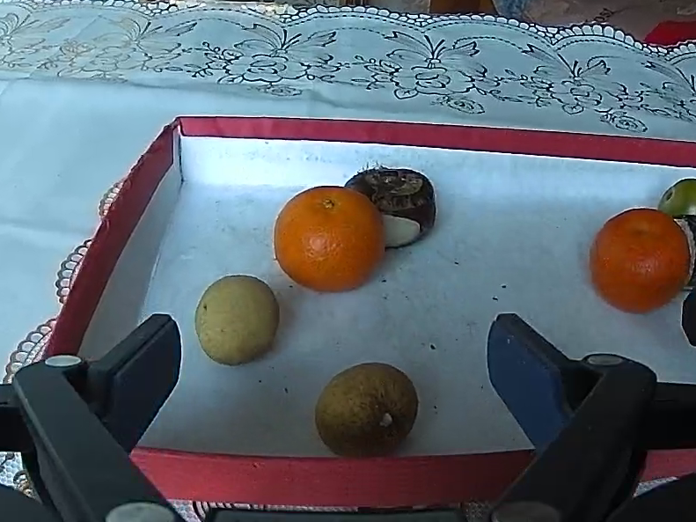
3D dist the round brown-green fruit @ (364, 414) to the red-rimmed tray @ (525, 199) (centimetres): 18.3
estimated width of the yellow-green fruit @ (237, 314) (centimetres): 2.8
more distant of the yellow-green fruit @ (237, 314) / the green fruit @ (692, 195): green fruit
